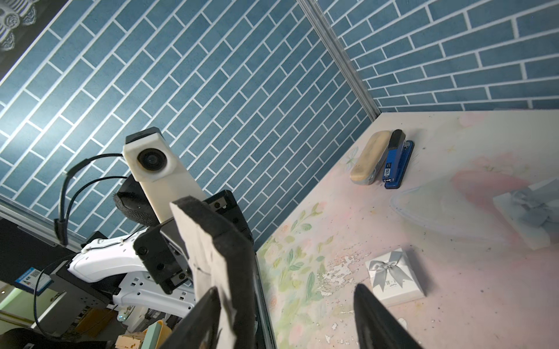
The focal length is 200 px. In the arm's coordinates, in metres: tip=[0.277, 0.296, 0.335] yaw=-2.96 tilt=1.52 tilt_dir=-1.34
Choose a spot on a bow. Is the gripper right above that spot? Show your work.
Bow: pixel (377, 265)
Where the gripper would land: (283, 292)
Error right in the picture ≈ -0.011 m (measured parallel to the ground, though from here the point appears right of the landing spot)
Error up in the picture ≈ 0.183 m
Picture right, in the arm's axes = (cos(yaw), sin(yaw)) = (cos(-2.96), sin(-2.96)) = (-0.984, -0.181)
Picture up, in the arm's axes = (-sin(yaw), cos(yaw)) = (0.181, -0.984)
Move = error right × picture right + error up × picture up = -0.011 × (-0.984, -0.181) + 0.183 × (0.181, -0.984) = (0.044, -0.178) m
Target = tip + move = (0.277, 0.296) + (0.044, -0.178) = (0.321, 0.118) m
Distance to move = √(0.044² + (-0.178)²) = 0.183 m
Lined up (within 0.02 m)? 0.183 ≥ 0.02, so no
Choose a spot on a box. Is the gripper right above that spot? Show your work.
Box: pixel (394, 284)
Where the gripper would land: (283, 292)
Error right in the picture ≈ 0.002 m
Error up in the picture ≈ 0.148 m
Picture right, in the arm's axes = (cos(yaw), sin(yaw)) = (cos(-2.96), sin(-2.96)) = (-0.984, -0.181)
Picture up, in the arm's axes = (-sin(yaw), cos(yaw)) = (0.181, -0.984)
Move = error right × picture right + error up × picture up = 0.002 × (-0.984, -0.181) + 0.148 × (0.181, -0.984) = (0.025, -0.146) m
Target = tip + move = (0.277, 0.296) + (0.025, -0.146) = (0.302, 0.150) m
Distance to move = √(0.025² + (-0.146)²) = 0.148 m
Lined up (within 0.02 m)? 0.148 ≥ 0.02, so no
